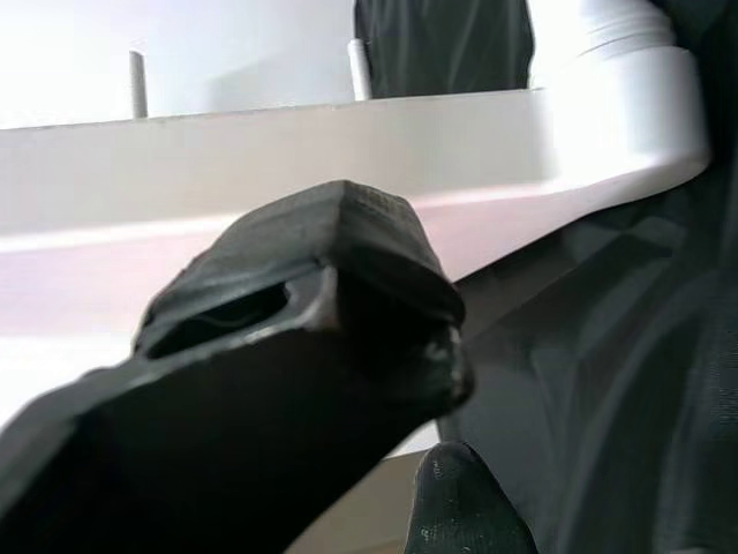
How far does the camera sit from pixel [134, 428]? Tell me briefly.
Looks like 0.054 m.

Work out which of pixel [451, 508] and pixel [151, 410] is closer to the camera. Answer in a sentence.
Pixel [151, 410] sits closer.

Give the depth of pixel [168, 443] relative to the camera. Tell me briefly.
Maybe 0.056 m.

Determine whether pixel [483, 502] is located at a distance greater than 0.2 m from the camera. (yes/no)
no

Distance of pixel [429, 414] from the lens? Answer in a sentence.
It's 0.061 m away.

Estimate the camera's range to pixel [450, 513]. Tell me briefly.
About 0.089 m from the camera.

